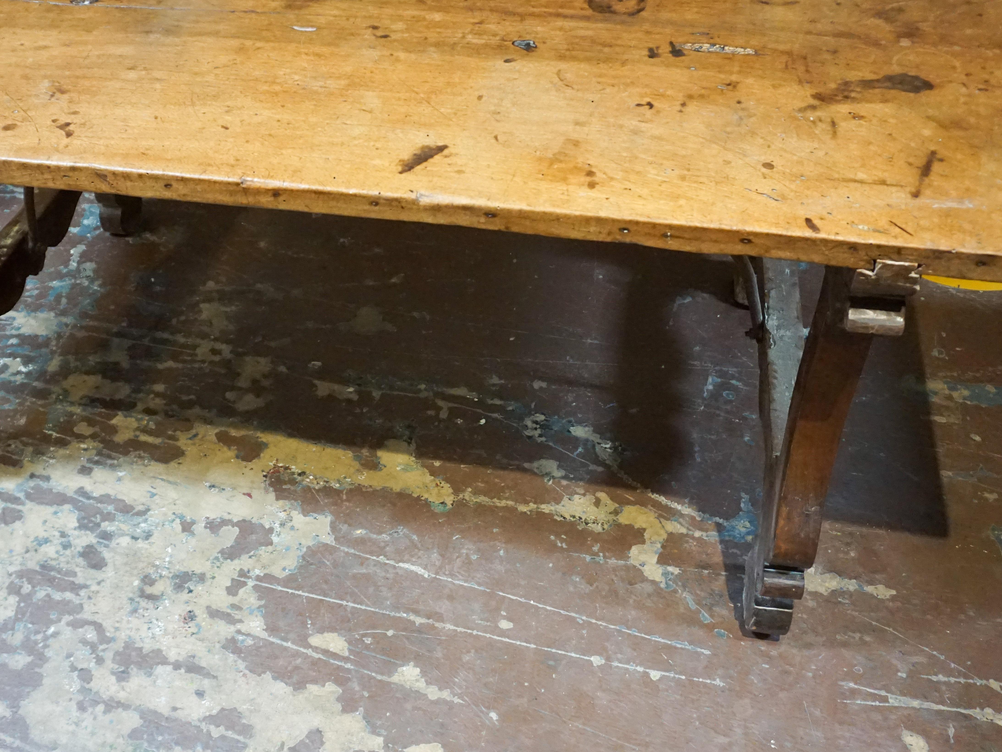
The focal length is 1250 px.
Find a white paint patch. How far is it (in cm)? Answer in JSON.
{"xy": [713, 47], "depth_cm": 154.6}
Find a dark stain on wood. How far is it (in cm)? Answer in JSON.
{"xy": [872, 85], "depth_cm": 146.8}
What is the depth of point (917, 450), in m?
2.01
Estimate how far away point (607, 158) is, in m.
1.39
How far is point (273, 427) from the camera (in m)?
2.10
